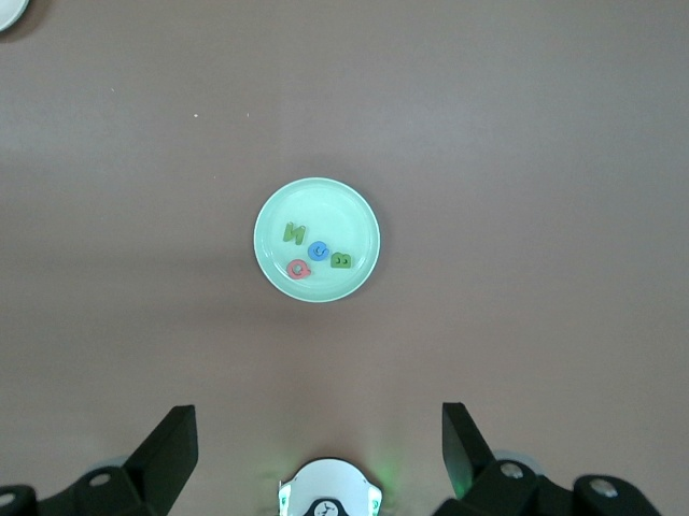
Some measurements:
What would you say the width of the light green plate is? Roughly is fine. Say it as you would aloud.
twenty centimetres

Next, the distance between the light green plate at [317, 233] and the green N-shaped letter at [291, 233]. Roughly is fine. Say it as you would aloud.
four centimetres

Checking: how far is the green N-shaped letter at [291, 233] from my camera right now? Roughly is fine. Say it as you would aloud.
sixty-eight centimetres

